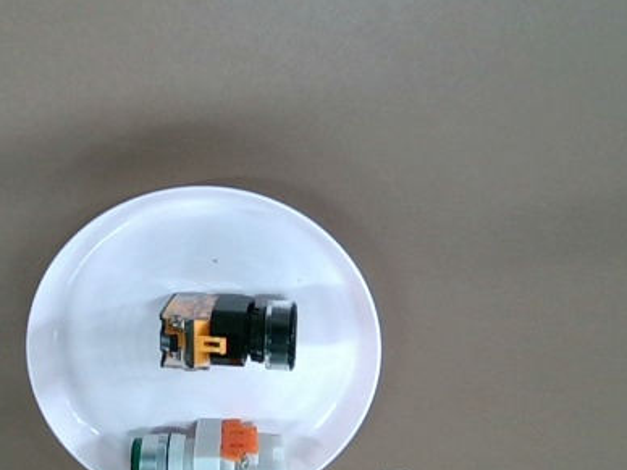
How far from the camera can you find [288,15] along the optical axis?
301mm

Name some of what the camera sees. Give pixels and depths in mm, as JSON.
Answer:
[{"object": "plate", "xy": [79, 288], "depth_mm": 316}]

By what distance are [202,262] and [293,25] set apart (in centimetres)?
12.6

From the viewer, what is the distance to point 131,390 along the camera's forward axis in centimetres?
33.5

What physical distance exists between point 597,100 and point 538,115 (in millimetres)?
29

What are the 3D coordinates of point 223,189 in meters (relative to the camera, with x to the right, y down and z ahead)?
(-0.044, -0.022, 0.303)

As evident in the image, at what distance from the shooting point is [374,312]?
32.8 centimetres

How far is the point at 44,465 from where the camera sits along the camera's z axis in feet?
1.125

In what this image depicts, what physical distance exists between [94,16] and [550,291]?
0.905ft

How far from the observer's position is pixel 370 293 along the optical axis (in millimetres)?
343

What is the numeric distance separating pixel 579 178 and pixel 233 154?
0.179 meters

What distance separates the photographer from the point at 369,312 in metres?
0.331

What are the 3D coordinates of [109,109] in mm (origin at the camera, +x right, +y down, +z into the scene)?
(-101, -62, 300)

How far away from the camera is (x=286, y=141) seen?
0.316 meters

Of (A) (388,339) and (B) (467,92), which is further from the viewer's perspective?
(A) (388,339)

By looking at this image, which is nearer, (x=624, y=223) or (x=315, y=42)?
(x=315, y=42)

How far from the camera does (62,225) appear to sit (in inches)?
12.24

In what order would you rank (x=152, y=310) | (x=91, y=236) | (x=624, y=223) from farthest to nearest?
(x=624, y=223) → (x=152, y=310) → (x=91, y=236)
